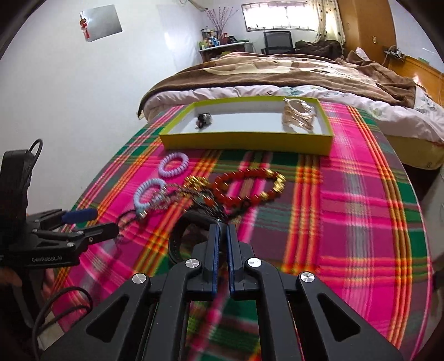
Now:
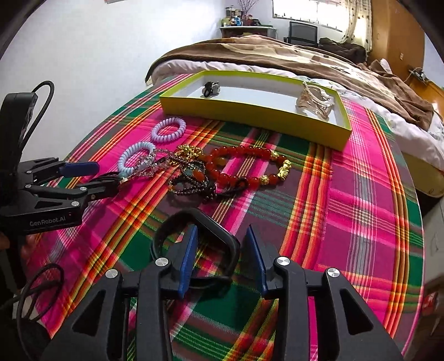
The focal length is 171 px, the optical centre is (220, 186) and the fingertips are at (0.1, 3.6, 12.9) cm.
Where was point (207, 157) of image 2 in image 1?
[213, 185]
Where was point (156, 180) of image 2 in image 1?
[172, 211]
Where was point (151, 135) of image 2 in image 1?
[159, 171]
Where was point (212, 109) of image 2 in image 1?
[208, 140]
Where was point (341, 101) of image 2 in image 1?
[322, 109]
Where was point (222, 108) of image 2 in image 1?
[217, 139]
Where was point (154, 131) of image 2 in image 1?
[160, 168]
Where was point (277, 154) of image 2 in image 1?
[272, 171]
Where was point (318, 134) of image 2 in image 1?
[304, 146]
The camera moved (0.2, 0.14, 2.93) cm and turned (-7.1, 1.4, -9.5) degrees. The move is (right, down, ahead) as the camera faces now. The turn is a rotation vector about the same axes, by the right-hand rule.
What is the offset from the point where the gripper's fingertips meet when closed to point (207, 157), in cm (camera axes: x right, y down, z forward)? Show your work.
Match in image 1: (213, 185)
Lens distortion: small
Without the rotation = (213, 185) rotated by (7.1, -1.4, 9.5) degrees = (211, 162)
Disparity in y = 162 - 157 = 5 px, too small to triangulate
Depth ≈ 17.1 cm
Right of the camera = (x - centre x) × depth / focal length = (207 - 220) × 17.1 / 171 = -1.3 cm
Down from the camera = (y - centre y) × depth / focal length = (157 - 186) × 17.1 / 171 = -2.9 cm
From the fingertips = (right, down, depth) - fingertips = (-1.3, -2.9, 17.1) - (0.1, 3.6, 12.9) = (-1.4, -6.5, 4.2) cm
Is that point where the fingertips would close? no
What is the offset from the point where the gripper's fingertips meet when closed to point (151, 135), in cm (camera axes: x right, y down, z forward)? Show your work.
Match in image 1: (159, 171)
Lens distortion: small
Without the rotation = (159, 171) rotated by (7.1, -1.4, 9.5) degrees = (158, 139)
Disparity in x = 158 - 151 = 7 px, too small to triangulate
Depth ≈ 21.4 cm
Right of the camera ≈ -9.4 cm
Down from the camera ≈ -7.0 cm
From the fingertips = (right, down, depth) - fingertips = (-9.4, -7.0, 21.4) - (0.1, 3.6, 12.9) = (-9.5, -10.6, 8.5) cm
Is that point where the fingertips would close? no
